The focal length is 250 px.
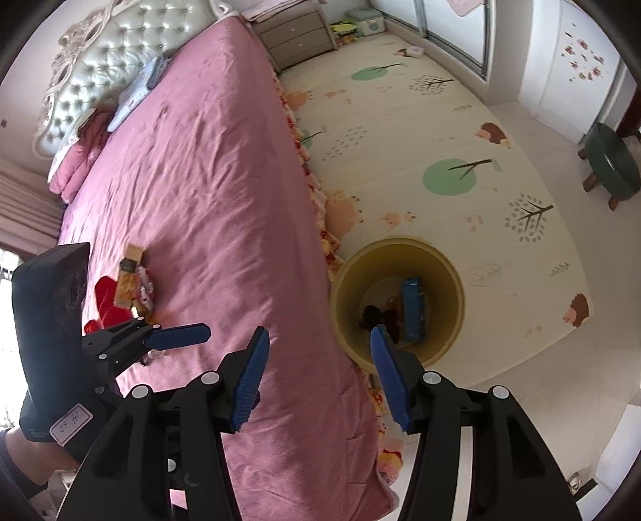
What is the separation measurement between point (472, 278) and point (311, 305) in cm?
57.8

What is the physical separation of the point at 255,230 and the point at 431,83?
1.169m

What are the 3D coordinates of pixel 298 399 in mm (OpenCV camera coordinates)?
(-24, 154, 262)

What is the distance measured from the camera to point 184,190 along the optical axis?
15.96 inches

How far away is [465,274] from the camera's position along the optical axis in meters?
0.671

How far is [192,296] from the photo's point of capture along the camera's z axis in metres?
0.332

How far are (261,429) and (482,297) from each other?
70.5cm

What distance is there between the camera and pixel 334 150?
0.922 m

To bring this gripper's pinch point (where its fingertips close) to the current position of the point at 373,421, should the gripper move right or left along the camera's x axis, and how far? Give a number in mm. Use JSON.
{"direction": "right", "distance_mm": 100}

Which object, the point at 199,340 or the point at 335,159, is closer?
the point at 199,340

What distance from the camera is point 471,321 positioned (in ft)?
2.086

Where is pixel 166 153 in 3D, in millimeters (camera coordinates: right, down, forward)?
(-373, -283, 470)

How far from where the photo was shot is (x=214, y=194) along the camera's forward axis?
0.368 m

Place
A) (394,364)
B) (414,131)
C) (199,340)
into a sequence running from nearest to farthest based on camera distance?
1. (394,364)
2. (199,340)
3. (414,131)

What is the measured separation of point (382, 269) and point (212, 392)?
619 millimetres

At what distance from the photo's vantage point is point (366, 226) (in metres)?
0.812

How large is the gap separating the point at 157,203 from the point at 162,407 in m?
0.502

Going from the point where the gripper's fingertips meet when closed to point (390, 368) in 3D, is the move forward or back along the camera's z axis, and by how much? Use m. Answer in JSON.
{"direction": "back", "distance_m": 0.041}

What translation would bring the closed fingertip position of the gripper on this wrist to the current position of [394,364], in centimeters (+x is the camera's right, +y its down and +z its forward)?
(2.8, 0.1, -4.1)

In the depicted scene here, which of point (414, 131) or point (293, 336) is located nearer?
point (293, 336)

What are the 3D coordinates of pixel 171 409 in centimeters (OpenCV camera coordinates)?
(-5.1, 4.8, 6.3)

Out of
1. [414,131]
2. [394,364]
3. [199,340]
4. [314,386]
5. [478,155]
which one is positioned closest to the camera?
[394,364]

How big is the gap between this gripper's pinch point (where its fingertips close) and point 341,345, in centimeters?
33.8

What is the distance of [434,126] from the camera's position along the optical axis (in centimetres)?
79.8

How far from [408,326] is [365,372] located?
205mm

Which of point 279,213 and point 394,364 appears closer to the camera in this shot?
point 394,364

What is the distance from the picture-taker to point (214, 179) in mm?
381
